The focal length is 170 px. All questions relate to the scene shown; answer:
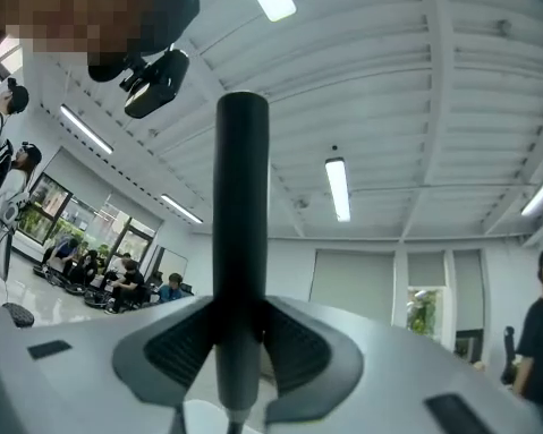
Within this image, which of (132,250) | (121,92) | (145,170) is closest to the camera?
(121,92)

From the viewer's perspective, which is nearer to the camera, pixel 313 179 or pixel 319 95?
pixel 319 95

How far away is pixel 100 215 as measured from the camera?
288.4 centimetres

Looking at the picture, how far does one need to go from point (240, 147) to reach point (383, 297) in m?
3.518

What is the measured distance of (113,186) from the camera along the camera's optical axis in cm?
307.7

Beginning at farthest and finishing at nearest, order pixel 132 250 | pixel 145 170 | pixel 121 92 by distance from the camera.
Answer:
pixel 132 250, pixel 145 170, pixel 121 92

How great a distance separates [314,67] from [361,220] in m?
2.448

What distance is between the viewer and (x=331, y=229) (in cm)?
328.8

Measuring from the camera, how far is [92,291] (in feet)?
6.443

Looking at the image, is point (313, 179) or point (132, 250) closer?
point (313, 179)

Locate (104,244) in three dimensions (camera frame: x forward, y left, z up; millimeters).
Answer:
(2973, 4028, -723)

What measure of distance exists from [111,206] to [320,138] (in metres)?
4.723

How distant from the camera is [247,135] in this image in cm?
9.3

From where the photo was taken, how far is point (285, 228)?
3.700 m

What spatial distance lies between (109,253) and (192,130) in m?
3.819

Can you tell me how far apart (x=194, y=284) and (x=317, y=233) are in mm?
3315

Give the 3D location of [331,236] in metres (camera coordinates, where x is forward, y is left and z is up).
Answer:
(3.238, -1.151, -0.368)

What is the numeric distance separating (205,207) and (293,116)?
2698 millimetres

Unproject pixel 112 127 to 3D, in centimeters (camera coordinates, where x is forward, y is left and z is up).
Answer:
(170.4, 234.3, 136.8)

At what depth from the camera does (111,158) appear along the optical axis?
2.558 m

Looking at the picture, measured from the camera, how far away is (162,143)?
6.780 feet

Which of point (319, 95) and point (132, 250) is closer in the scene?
point (319, 95)

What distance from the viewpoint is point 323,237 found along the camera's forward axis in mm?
3295
